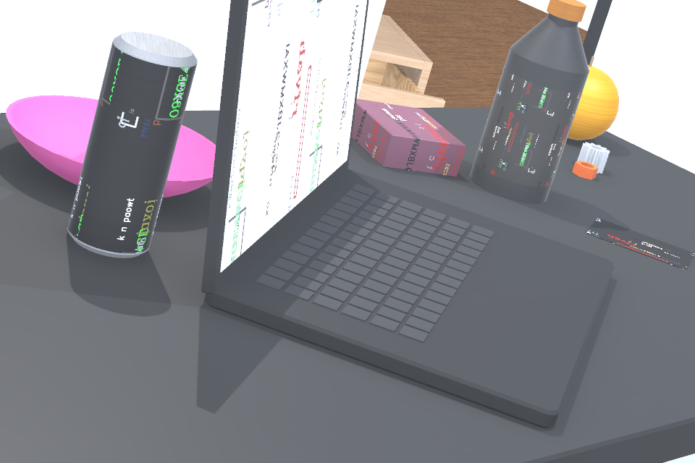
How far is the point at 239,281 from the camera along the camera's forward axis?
1.09m

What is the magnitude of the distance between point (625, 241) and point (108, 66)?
1.750 ft

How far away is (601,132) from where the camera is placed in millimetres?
1695

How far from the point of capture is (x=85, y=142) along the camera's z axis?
1271 mm

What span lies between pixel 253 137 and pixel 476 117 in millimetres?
634

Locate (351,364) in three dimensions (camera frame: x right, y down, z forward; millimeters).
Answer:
(2, 79, 1045)

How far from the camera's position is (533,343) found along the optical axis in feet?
3.70

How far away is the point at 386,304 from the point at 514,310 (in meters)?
0.10

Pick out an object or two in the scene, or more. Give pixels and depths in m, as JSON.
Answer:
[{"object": "nut", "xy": [585, 170], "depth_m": 1.585}, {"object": "laptop", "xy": [374, 235], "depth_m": 1.236}]

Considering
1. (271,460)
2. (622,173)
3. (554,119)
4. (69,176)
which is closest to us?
(271,460)

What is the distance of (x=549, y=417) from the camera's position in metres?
1.03

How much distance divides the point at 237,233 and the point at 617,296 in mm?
343

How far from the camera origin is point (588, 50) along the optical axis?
4244 mm

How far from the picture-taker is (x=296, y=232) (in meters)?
1.20

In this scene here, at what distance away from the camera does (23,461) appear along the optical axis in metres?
0.83

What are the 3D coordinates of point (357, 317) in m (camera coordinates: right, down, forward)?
(0.006, 0.053, 1.082)

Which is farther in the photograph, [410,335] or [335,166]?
[335,166]

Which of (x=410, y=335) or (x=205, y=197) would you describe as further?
(x=205, y=197)
